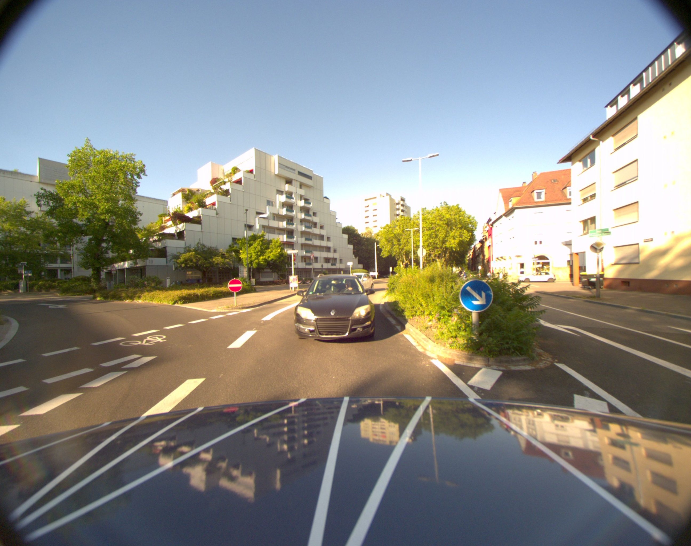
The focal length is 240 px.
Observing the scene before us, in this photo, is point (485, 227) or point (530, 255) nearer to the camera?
point (530, 255)

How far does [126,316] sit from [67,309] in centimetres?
657

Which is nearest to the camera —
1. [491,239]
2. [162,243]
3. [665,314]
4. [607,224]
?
[665,314]

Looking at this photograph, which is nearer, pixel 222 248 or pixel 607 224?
pixel 607 224

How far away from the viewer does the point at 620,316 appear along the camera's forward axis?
906 cm

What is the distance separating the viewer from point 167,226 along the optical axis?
4219 cm

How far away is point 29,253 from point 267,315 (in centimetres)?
6377

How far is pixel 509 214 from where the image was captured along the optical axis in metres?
41.5

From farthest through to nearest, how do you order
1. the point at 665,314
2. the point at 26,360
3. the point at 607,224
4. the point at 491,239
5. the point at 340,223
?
the point at 340,223 → the point at 491,239 → the point at 607,224 → the point at 665,314 → the point at 26,360

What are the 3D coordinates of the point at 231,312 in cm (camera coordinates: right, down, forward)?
(-476, 151, 1005)

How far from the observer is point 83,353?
542 cm

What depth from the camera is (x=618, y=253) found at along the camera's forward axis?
17.6 meters

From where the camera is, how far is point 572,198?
23003 millimetres

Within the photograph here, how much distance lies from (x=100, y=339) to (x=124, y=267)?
151 ft

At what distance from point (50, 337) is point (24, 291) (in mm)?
42586

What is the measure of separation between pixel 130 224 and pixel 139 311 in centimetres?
2697

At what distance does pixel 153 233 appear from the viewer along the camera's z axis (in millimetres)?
38510

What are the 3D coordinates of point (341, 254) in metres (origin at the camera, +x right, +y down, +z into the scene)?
(-1.52, -5.73, 66.49)

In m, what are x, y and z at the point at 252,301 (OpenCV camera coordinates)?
(-5.57, 1.51, 14.37)

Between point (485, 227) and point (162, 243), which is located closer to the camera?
point (162, 243)

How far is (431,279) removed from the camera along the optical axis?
7220 millimetres

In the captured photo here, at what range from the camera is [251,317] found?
897 centimetres

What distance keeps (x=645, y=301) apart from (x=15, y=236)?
7374 cm
